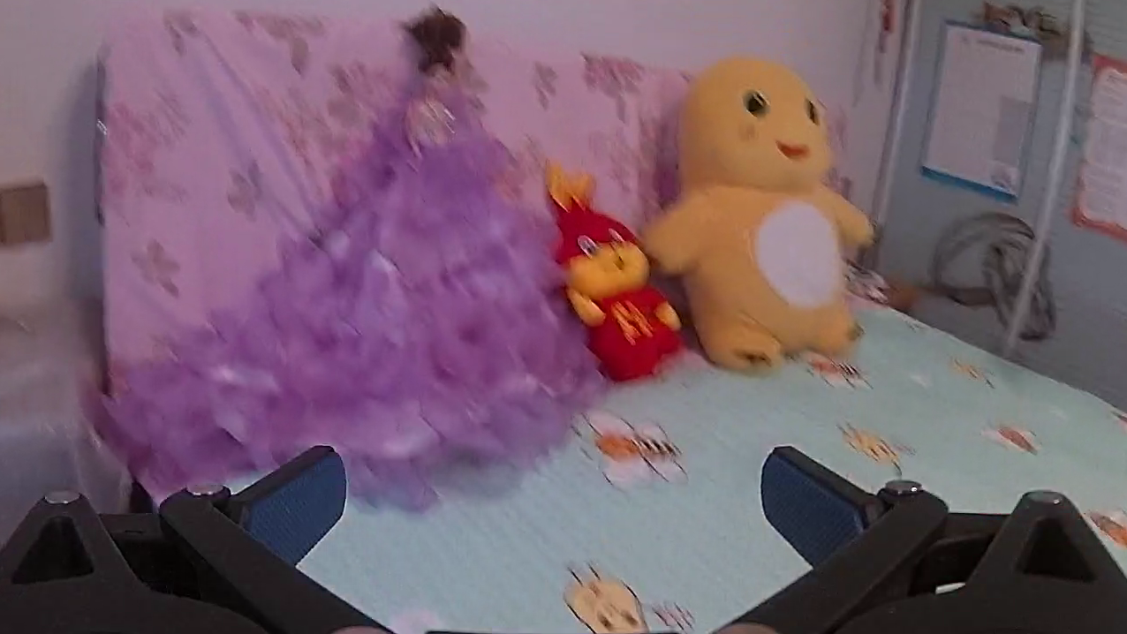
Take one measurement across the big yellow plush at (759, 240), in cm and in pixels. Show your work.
Physical span ≈ 55.5 cm
Opposite edges: (691, 85), (807, 349)
Span in the image = √((807 - 691)² + (349 - 85)²) = 288 px
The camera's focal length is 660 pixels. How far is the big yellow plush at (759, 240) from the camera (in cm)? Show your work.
Distance = focal length · physical span / span in the image = 660 · 55.5 / 288 = 127.2 cm
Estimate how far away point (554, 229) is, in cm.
108.4
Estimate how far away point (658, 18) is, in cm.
137.5
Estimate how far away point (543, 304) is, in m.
0.987
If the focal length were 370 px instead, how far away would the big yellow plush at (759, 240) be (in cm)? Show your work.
Distance = focal length · physical span / span in the image = 370 · 55.5 / 288 = 71.3 cm
